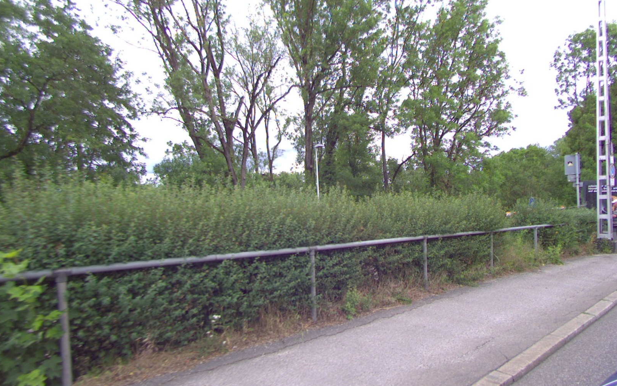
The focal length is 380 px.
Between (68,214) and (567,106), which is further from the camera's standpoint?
(567,106)

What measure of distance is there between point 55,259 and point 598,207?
1560 centimetres

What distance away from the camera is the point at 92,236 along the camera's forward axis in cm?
310

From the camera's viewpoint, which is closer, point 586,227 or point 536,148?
point 586,227

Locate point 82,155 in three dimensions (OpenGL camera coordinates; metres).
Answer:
(-12.18, 1.92, -20.31)

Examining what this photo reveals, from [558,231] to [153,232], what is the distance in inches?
424

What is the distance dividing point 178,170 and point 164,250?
15.5 metres

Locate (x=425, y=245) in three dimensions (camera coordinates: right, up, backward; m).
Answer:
(1.90, -0.83, -6.21)

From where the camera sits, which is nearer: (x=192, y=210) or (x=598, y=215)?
(x=192, y=210)

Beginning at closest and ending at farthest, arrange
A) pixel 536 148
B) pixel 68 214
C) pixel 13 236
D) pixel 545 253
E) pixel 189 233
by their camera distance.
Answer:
pixel 13 236
pixel 68 214
pixel 189 233
pixel 545 253
pixel 536 148

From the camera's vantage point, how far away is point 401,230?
19.6ft

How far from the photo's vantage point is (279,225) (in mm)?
4289

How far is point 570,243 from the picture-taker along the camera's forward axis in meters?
11.1

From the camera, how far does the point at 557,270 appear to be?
8.33m

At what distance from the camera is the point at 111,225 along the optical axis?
10.8ft

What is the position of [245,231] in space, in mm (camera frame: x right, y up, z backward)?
(-685, -398, -4106)

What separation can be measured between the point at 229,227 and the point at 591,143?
3028 cm

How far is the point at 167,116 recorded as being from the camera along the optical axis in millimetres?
18676

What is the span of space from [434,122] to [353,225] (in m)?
26.4

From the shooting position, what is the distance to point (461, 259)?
7.04m

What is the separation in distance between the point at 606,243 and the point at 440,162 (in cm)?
1377

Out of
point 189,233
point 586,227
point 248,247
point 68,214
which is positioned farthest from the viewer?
point 586,227

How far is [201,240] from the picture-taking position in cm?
363
